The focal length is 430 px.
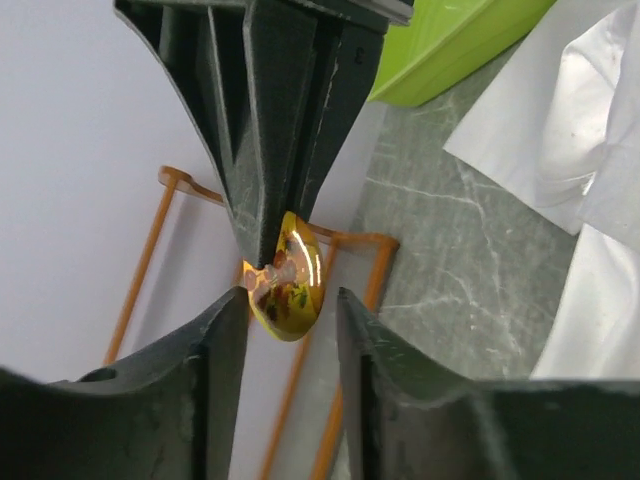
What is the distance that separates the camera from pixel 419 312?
47.8 centimetres

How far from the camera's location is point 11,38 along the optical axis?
0.565 m

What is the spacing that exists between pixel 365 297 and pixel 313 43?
1.498 ft

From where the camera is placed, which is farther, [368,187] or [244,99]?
[368,187]

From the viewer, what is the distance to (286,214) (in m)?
0.139

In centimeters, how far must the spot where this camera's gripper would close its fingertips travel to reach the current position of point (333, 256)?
55.9

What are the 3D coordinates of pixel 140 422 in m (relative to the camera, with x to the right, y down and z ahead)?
(-0.023, 0.023, 0.054)

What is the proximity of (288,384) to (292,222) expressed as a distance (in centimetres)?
60.9

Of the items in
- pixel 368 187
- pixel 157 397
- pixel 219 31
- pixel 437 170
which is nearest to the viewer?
pixel 157 397

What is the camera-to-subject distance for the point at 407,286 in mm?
517

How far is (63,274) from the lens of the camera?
58.2 centimetres

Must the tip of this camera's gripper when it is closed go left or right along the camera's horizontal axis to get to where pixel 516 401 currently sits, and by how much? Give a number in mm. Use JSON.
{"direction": "right", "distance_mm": 25}

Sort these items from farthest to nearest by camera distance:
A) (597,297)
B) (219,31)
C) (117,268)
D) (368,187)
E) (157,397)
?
(368,187) → (117,268) → (597,297) → (219,31) → (157,397)

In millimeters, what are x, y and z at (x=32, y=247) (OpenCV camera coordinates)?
(-388, 10, 569)

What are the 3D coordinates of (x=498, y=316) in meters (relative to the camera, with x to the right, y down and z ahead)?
(0.153, 0.066, 0.373)

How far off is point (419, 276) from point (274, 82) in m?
0.413

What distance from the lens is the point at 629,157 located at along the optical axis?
0.469ft

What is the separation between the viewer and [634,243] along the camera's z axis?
0.447ft

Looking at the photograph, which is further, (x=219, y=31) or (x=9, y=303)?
(x=9, y=303)

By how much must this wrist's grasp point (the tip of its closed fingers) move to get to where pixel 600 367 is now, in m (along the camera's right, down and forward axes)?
(0.123, 0.033, 0.026)

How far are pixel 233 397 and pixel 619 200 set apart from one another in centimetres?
13.7

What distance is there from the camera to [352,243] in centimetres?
64.0

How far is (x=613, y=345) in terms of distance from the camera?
0.554ft

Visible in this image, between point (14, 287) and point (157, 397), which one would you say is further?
point (14, 287)

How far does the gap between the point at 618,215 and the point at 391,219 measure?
1.535 ft

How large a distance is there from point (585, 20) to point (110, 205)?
598 mm

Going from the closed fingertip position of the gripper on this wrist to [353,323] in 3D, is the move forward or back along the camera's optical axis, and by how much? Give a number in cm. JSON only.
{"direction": "back", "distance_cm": 4.3}
